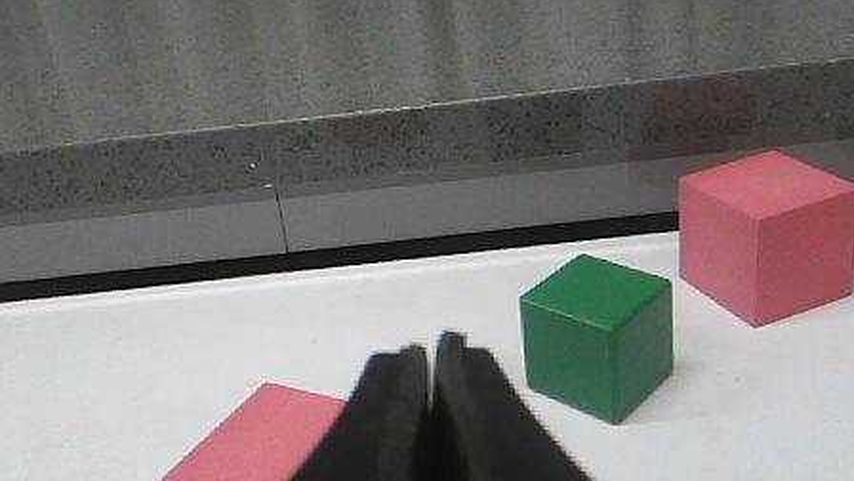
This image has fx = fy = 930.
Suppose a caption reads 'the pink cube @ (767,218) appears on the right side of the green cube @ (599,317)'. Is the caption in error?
No.

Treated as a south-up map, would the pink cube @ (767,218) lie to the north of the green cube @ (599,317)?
No.

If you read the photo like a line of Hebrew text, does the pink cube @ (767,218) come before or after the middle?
Before.

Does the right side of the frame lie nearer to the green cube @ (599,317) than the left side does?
Yes.

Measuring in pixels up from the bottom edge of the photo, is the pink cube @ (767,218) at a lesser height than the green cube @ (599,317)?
No.

